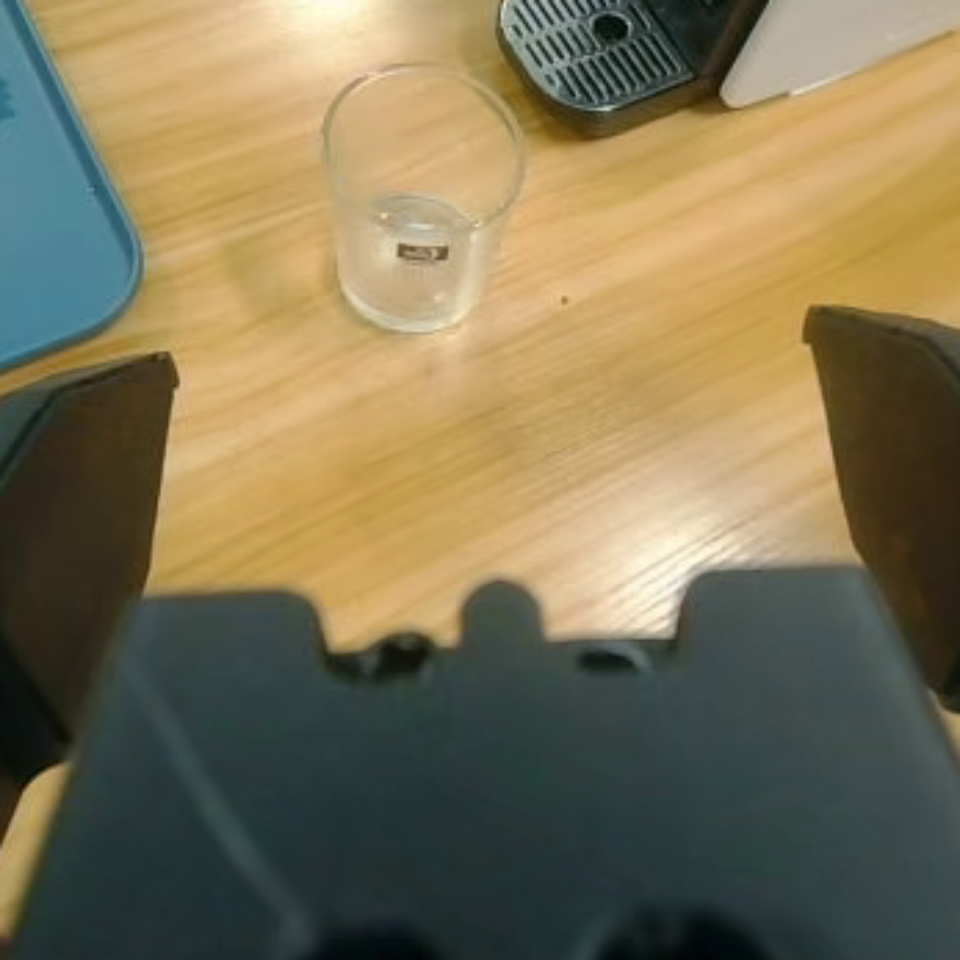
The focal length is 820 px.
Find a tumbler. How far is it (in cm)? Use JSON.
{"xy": [421, 197], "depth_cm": 37.1}
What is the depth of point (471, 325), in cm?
35.3
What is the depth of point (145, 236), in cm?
34.6
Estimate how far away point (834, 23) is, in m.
0.38
